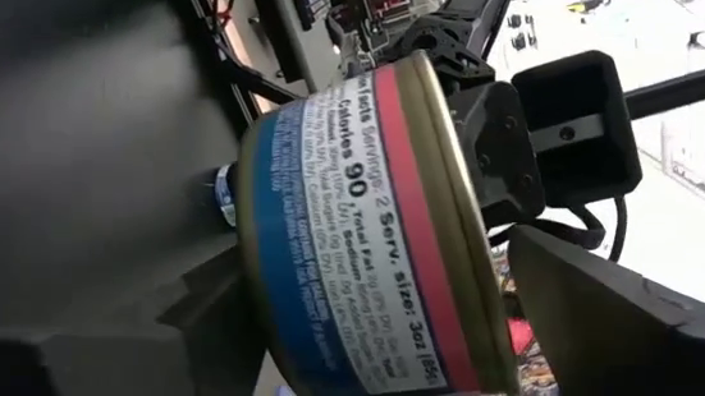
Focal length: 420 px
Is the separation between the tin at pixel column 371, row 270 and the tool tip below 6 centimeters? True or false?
True.
